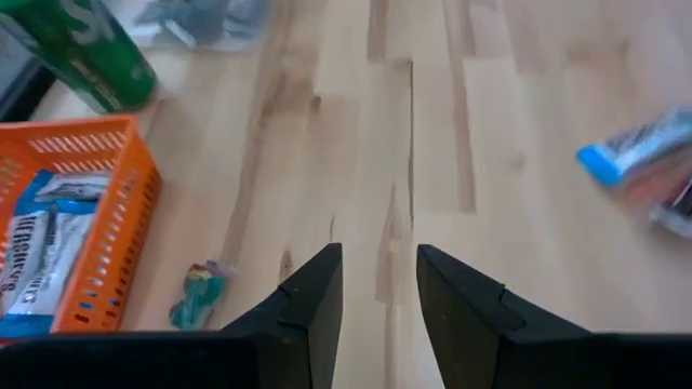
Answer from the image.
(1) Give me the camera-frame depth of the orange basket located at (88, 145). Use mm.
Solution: It's 254 mm away.
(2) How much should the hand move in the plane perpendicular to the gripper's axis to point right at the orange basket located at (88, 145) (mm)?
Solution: 202 mm to the left and 5 mm up, roughly.
